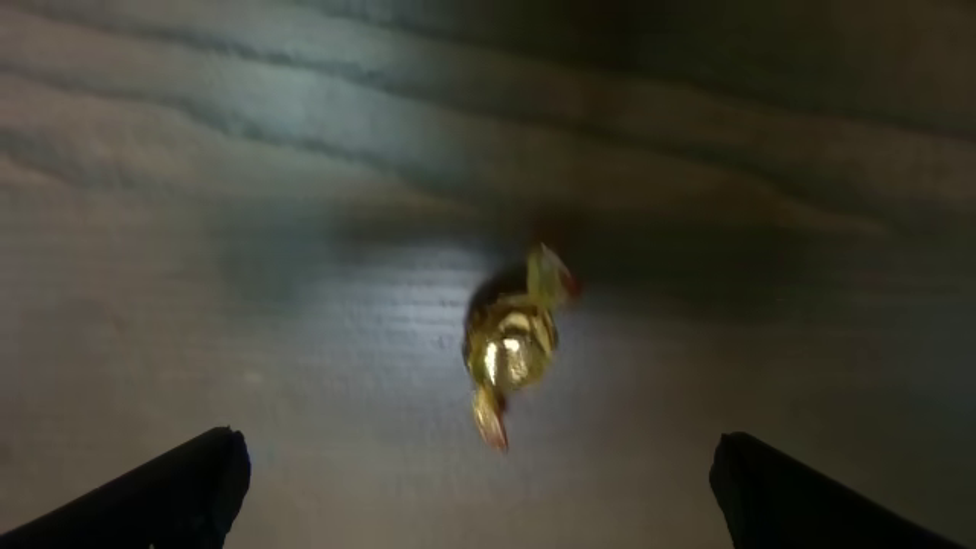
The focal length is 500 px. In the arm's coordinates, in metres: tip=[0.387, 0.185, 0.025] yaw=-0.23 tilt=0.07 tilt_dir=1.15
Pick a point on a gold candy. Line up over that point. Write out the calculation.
Gold candy: pixel (511, 349)
Going straight down, the gripper lands at: (486, 371)
Offset right in the image ≈ 0.006 m
Offset up in the image ≈ 0.005 m
Image right, in the arm's axes = (cos(yaw), sin(yaw)) = (cos(-0.23), sin(-0.23)) = (0.974, -0.228)
Image up, in the arm's axes = (-sin(yaw), cos(yaw)) = (0.228, 0.974)
Move = offset right × image right + offset up × image up = 0.006 × (0.974, -0.228) + 0.005 × (0.228, 0.974) = (0.007, 0.004) m
Goal = tip + move = (0.387, 0.185) + (0.007, 0.004) = (0.394, 0.189) m
Length of the move = √(0.007² + 0.004²) = 0.008 m
Lined up already (within 0.02 m)? 0.008 < 0.02, so yes
